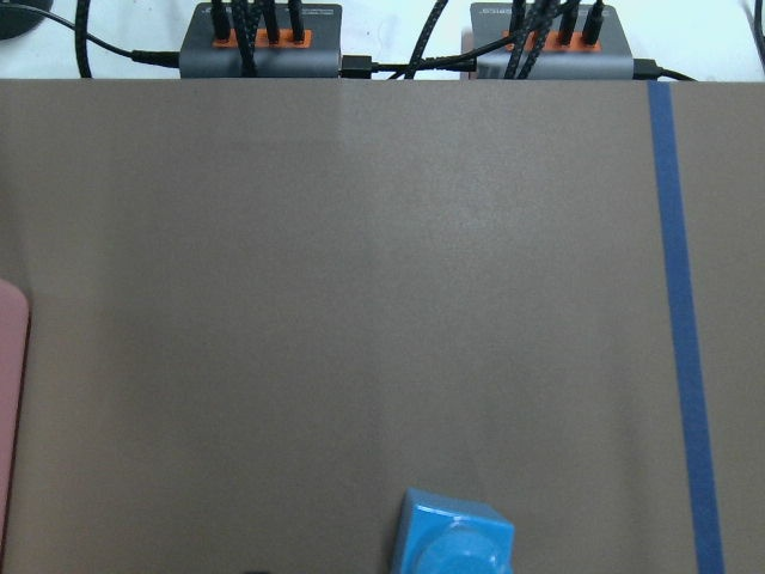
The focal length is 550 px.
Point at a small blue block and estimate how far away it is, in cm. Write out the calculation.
Position in the image: (447, 535)
Edge pixels: (400, 530), (513, 538)
Size in the image = sqrt((513 - 400)^2 + (538 - 530)^2) = 113 px
Real size: about 3.5 cm
Depth = focal length * real size / size in the image = 550 * 3.5 / 113 = 17.0 cm
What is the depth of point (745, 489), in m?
0.206
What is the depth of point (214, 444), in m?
0.206
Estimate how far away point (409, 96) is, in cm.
24.3
